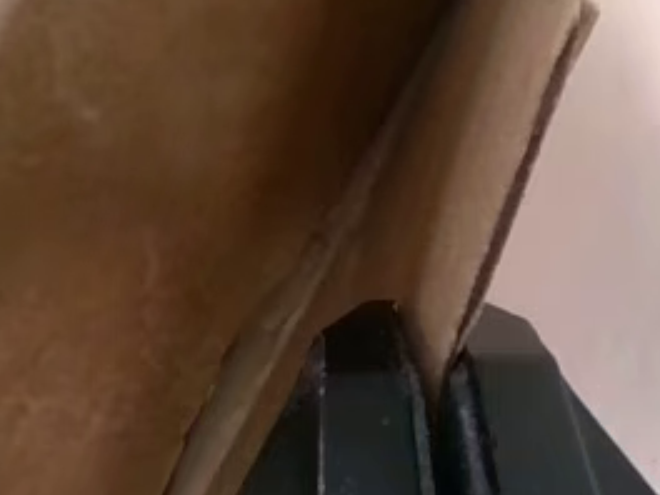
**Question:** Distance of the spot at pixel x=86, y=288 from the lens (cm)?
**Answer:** Around 9.8 cm.

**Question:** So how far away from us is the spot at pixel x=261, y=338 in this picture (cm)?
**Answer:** Around 11.9 cm.

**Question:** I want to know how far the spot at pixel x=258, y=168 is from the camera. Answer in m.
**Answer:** Around 0.106 m.

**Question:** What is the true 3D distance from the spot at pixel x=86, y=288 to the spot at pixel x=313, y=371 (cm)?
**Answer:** Around 3.3 cm.

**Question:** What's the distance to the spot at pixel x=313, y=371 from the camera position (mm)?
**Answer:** Around 75 mm.

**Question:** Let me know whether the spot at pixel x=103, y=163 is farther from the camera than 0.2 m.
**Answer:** No.

